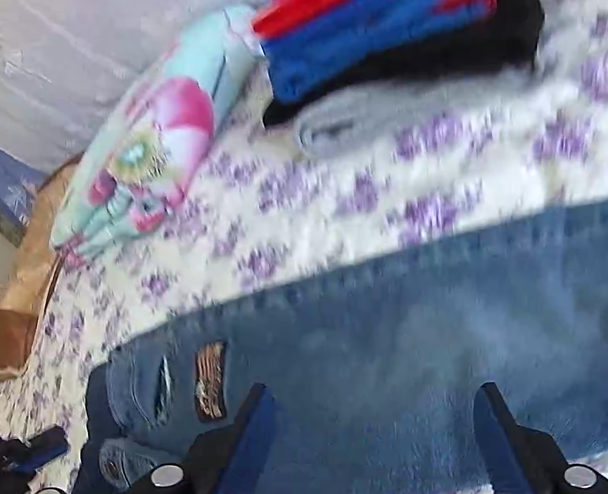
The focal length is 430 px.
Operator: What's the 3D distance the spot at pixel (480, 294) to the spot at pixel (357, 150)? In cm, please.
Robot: 20.2 cm
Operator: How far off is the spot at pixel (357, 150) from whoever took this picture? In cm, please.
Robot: 37.8 cm
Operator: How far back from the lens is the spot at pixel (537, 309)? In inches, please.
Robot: 7.5 in
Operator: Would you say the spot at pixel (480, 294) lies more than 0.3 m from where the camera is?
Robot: No
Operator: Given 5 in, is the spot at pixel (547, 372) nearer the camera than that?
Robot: No
